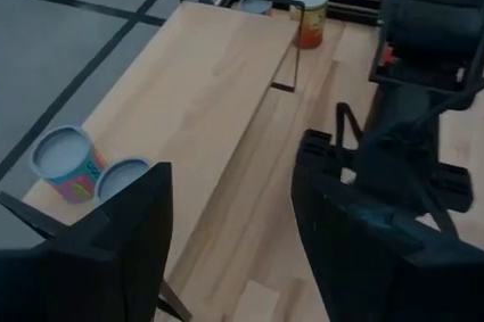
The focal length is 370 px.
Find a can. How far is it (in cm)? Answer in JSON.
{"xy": [65, 162], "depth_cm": 38.0}
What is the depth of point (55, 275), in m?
0.038
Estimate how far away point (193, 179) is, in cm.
40.5
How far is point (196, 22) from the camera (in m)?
0.571
